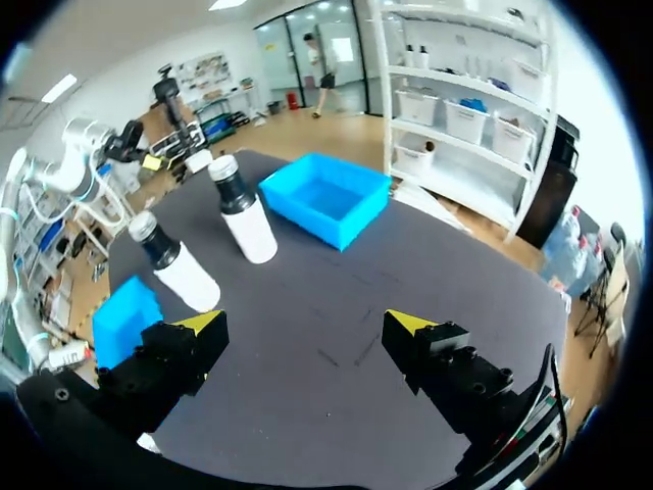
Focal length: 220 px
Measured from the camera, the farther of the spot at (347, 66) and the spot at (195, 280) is the spot at (347, 66).
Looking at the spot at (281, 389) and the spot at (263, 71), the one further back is the spot at (263, 71).
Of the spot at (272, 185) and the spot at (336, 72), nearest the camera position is the spot at (272, 185).
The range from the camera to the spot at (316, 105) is 3.80 m.
